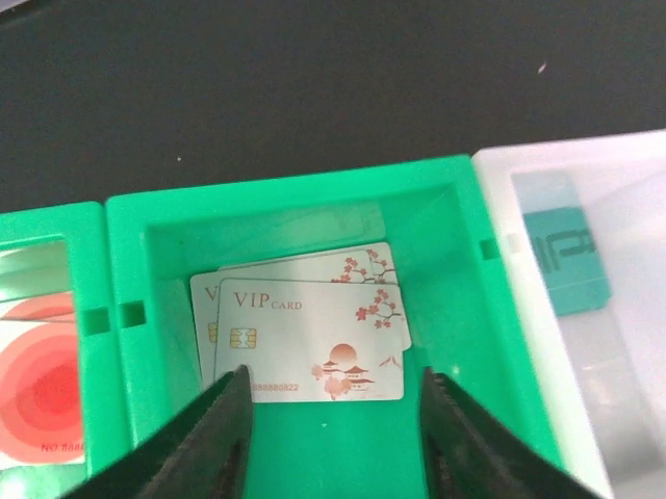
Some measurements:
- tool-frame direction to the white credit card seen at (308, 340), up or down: down
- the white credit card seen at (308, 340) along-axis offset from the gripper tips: 8.0 cm
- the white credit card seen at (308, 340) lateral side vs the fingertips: left
